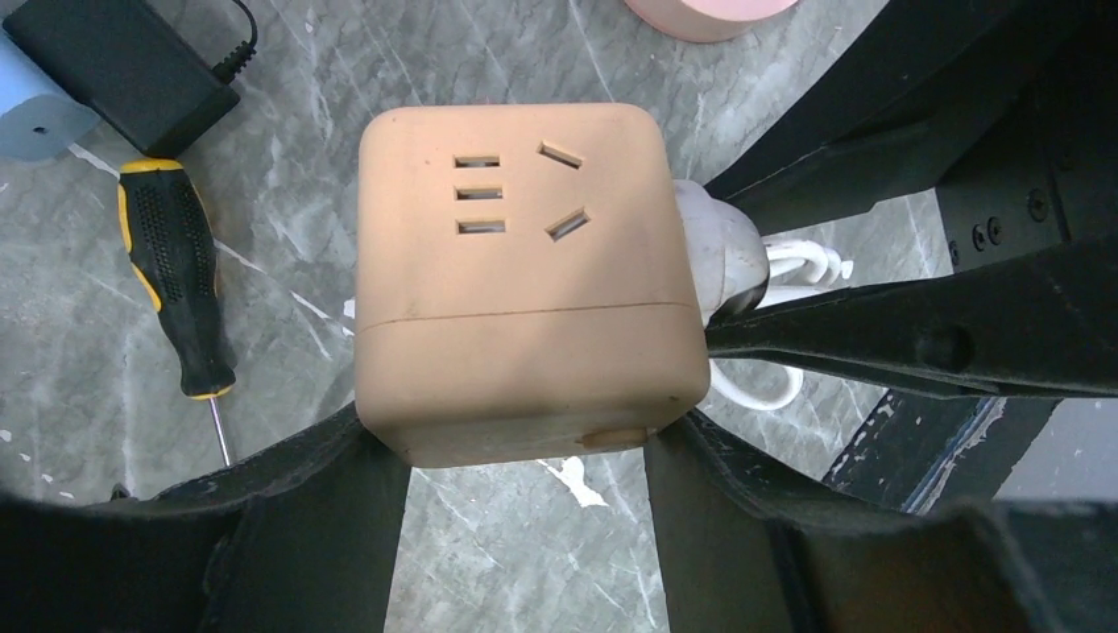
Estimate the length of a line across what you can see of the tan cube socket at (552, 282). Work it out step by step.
Real span ≈ 5.4 cm
Endpoints: (356, 290), (691, 277)
Span in pixels = √((691 − 356)² + (290 − 277)²) = 335 px
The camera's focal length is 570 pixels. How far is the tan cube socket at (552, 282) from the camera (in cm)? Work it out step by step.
Depth = focal length × real span / span in pixels = 570 × 5.4 / 335 = 9.2 cm
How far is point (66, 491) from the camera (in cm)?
21.3
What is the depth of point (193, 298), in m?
0.20
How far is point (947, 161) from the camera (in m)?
0.13
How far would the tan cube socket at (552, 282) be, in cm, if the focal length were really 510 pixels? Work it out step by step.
Depth = focal length × real span / span in pixels = 510 × 5.4 / 335 = 8.2 cm
